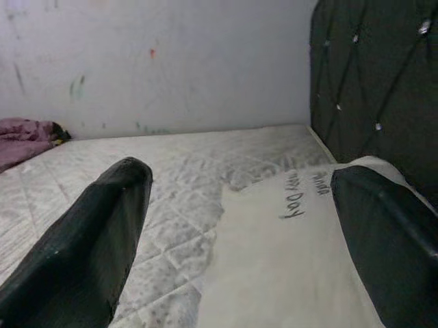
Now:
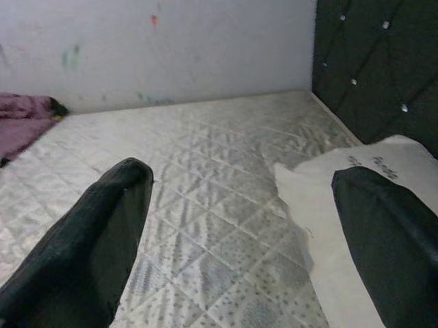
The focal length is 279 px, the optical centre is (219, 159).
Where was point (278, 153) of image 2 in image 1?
[248, 181]
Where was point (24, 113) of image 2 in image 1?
[29, 135]
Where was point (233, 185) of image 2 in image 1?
[183, 209]
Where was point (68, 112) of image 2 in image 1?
[70, 137]
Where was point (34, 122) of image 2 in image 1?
[34, 144]
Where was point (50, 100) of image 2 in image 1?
[52, 124]
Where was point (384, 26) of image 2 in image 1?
[355, 40]
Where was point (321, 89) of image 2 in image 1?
[316, 121]
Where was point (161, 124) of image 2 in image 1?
[146, 150]
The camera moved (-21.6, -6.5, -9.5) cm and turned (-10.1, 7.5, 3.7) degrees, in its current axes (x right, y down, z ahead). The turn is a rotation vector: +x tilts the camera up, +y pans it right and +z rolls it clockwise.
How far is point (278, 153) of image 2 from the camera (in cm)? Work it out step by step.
In image 1: (248, 181)
Lens distortion: small
Corrected for the turn = (248, 181) rotated by (10.1, -7.5, -3.7) degrees = (211, 131)
Disparity in x = 211 - 278 = -67 px
Pixels from centre = 211 - 219 = -8 px
Depth = (focal length * move right - pixels from centre * move ahead) / disparity = (279 * (-21.6) - (-8) * (-9.5)) / (-67) = (-6026.4 - 76) / (-67) = -6102.4 / (-67) = 91.1 cm
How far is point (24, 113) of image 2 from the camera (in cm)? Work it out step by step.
In image 1: (29, 135)
Lens distortion: small
Corrected for the turn = (29, 135) rotated by (10.1, -7.5, -3.7) degrees = (-40, 94)
Disparity in x = -40 - 24 = -64 px
Pixels from centre = -40 - 219 = -259 px
Depth = (focal length * move right - pixels from centre * move ahead) / disparity = (279 * (-21.6) - (-259) * (-9.5)) / (-64) = (-6026.4 - 2460.5) / (-64) = -8486.9 / (-64) = 132.6 cm
